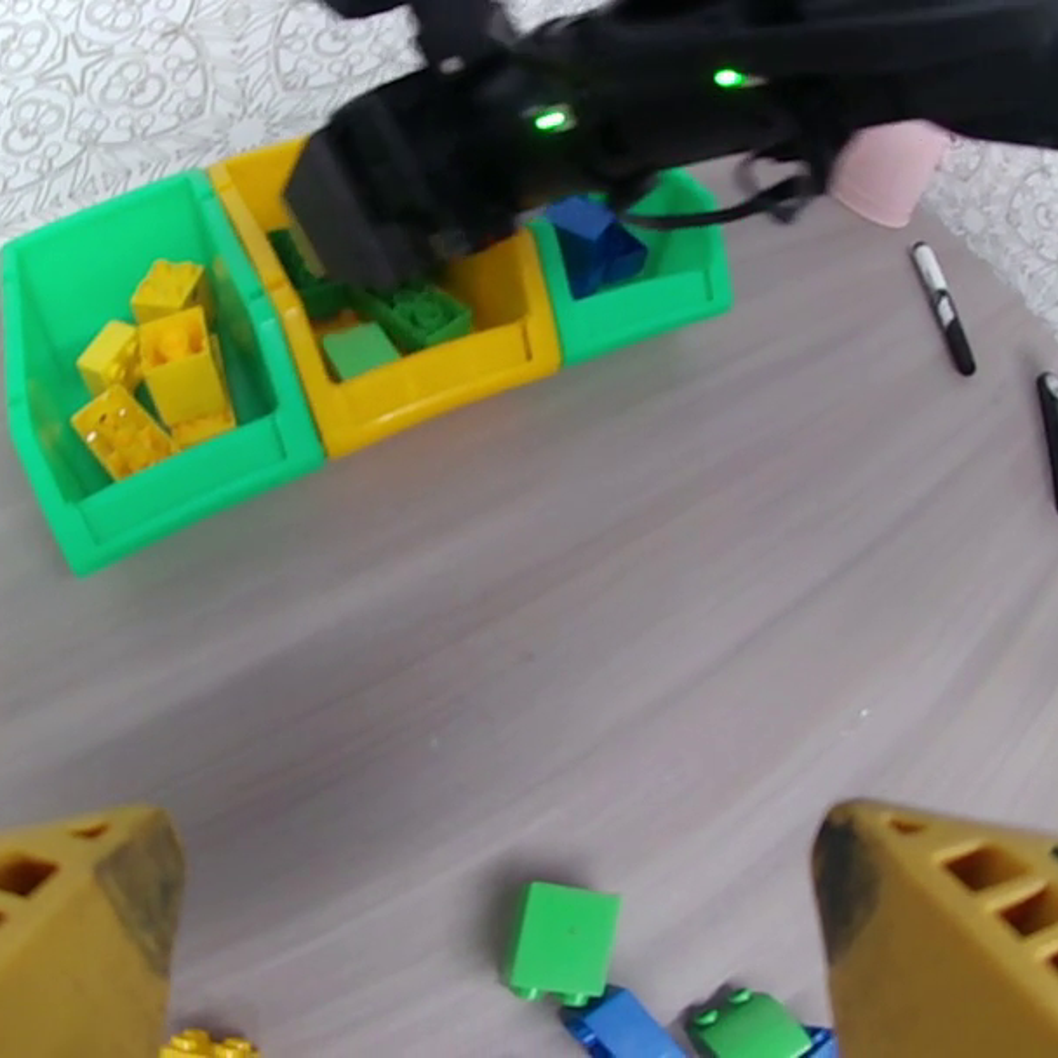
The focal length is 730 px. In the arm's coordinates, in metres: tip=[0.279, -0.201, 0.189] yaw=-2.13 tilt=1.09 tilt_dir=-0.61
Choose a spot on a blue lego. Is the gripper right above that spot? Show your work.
Blue lego: at (615, 1027)
Spot straight below the gripper: (435, 913)
Error right in the image ≈ 0.060 m
Error up in the image ≈ -0.046 m
Image right, in the arm's axes = (cos(yaw), sin(yaw)) = (cos(-2.13), sin(-2.13)) = (-0.531, -0.848)
Image up, in the arm's axes = (-sin(yaw), cos(yaw)) = (0.848, -0.531)
Move = error right · image right + error up · image up = 0.060 · (-0.531, -0.848) + (-0.046) · (0.848, -0.531) = (-0.071, -0.026) m
Target = tip + move = (0.279, -0.201) + (-0.071, -0.026) = (0.208, -0.227) m
Length of the move = √((-0.071)² + (-0.026)²) = 0.076 m
Lined up (within 0.02 m)? 0.076 ≥ 0.02, so no
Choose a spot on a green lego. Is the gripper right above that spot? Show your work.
Green lego: at (568, 928)
Spot straight below the gripper: (435, 913)
Error right in the image ≈ 0.043 m
Error up in the image ≈ -0.007 m
Image right, in the arm's axes = (cos(yaw), sin(yaw)) = (cos(-2.13), sin(-2.13)) = (-0.531, -0.848)
Image up, in the arm's axes = (-sin(yaw), cos(yaw)) = (0.848, -0.531)
Move = error right · image right + error up · image up = 0.043 · (-0.531, -0.848) + (-0.007) · (0.848, -0.531) = (-0.029, -0.033) m
Target = tip + move = (0.279, -0.201) + (-0.029, -0.033) = (0.250, -0.234) m
Length of the move = √((-0.029)² + (-0.033)²) = 0.044 m
Lined up (within 0.02 m)? 0.044 ≥ 0.02, so no
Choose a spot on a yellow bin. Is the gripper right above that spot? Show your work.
Yellow bin: at (508, 350)
Spot straight below the gripper: (435, 913)
Error right in the image ≈ 0.023 m
Error up in the image ≈ 0.234 m
Image right, in the arm's axes = (cos(yaw), sin(yaw)) = (cos(-2.13), sin(-2.13)) = (-0.531, -0.848)
Image up, in the arm's axes = (-sin(yaw), cos(yaw)) = (0.848, -0.531)
Move = error right · image right + error up · image up = 0.023 · (-0.531, -0.848) + 0.234 · (0.848, -0.531) = (0.186, -0.144) m
Target = tip + move = (0.279, -0.201) + (0.186, -0.144) = (0.465, -0.345) m
Length of the move = √(0.186² + (-0.144)²) = 0.235 m
Lined up (within 0.02 m)? 0.235 ≥ 0.02, so no
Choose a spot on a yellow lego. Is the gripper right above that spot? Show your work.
Yellow lego: at (127, 442)
Spot straight below the gripper: (435, 913)
Error right in the image ≈ -0.150 m
Error up in the image ≈ 0.185 m
Image right, in the arm's axes = (cos(yaw), sin(yaw)) = (cos(-2.13), sin(-2.13)) = (-0.531, -0.848)
Image up, in the arm's axes = (-sin(yaw), cos(yaw)) = (0.848, -0.531)
Move = error right · image right + error up · image up = -0.150 · (-0.531, -0.848) + 0.185 · (0.848, -0.531) = (0.237, 0.029) m
Target = tip + move = (0.279, -0.201) + (0.237, 0.029) = (0.516, -0.172) m
Length of the move = √(0.237² + 0.029²) = 0.239 m
Lined up (within 0.02 m)? 0.239 ≥ 0.02, so no
